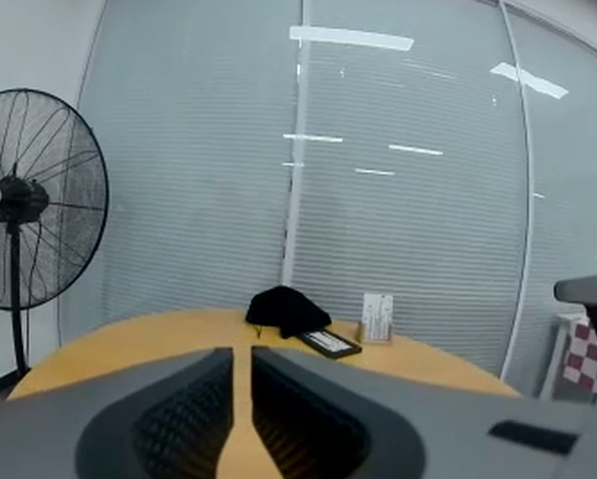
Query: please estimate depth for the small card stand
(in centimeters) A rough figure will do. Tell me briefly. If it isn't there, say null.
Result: The range from the camera to the small card stand is 79 cm.
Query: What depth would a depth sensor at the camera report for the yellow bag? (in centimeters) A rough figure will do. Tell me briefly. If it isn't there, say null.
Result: null
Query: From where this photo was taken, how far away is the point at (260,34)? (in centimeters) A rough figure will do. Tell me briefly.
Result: The point at (260,34) appears at a camera distance of 99 cm.
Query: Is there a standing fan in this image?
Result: yes
